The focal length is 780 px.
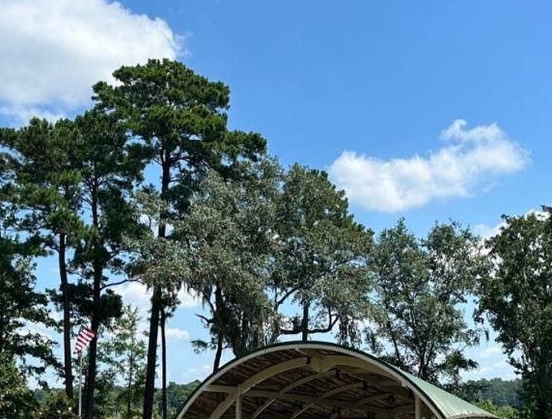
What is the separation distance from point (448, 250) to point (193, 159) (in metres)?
15.0

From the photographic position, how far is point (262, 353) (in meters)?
26.6

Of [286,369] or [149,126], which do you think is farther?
[149,126]

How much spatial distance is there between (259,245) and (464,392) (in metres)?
14.5

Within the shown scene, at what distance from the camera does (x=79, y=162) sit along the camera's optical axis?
40.7 meters

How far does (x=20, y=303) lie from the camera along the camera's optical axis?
38997 mm

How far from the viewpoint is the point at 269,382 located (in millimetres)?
29774

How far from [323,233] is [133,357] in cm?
1748

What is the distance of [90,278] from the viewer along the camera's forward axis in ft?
128

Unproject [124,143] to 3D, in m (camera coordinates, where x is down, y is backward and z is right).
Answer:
(-3.21, -40.34, -7.55)

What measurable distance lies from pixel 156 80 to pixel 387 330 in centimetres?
1755

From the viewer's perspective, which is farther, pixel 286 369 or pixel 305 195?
pixel 305 195

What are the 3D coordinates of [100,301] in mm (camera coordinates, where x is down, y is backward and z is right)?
(4530, -38499, -8500)

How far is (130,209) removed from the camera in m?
39.0

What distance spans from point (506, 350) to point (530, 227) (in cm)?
717

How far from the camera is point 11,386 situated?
33.9m

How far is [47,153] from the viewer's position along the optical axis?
131ft

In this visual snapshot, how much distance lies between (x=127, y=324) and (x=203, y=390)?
2249 centimetres

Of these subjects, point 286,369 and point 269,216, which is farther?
point 269,216

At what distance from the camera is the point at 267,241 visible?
38.2 m

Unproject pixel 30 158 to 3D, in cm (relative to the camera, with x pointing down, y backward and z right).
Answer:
(-240, -4011, -1208)
